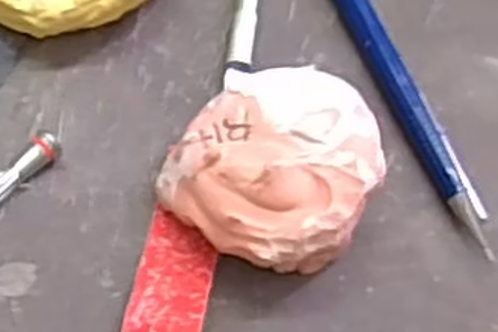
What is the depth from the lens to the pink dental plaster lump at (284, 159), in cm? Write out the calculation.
Edge pixels: (344, 80), (217, 252)
True size across the line of sight ≈ 5.8 cm
Apparent size = sqrt((344 - 217)^2 + (252 - 80)^2) = 214 px
Focal length ≈ 920 px
Distance from the camera = focal length * true size / apparent size = 920 * 5.8 / 214 = 24.9 cm
